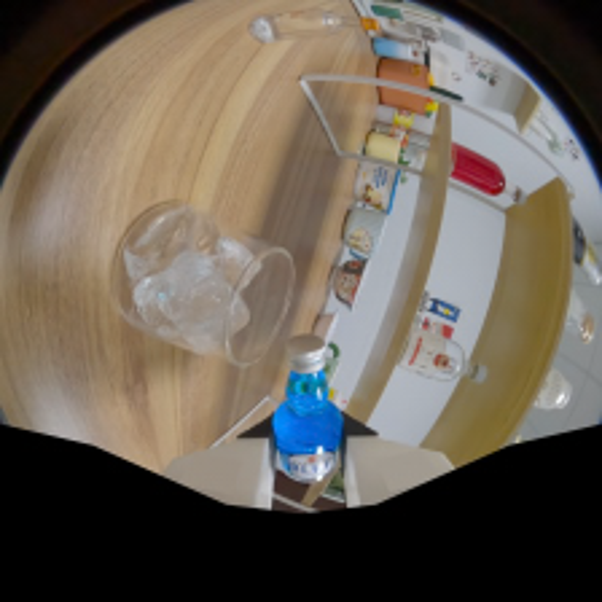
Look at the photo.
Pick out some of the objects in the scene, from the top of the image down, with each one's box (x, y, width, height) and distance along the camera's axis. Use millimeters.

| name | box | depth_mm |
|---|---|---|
| wooden shelf | [347, 105, 105, 317] | 157 |
| clear bottle with label | [366, 124, 61, 48] | 476 |
| clear glass with ice | [113, 202, 183, 166] | 94 |
| small blue box | [425, 298, 35, 24] | 1771 |
| clear glass bottle | [398, 317, 88, 65] | 168 |

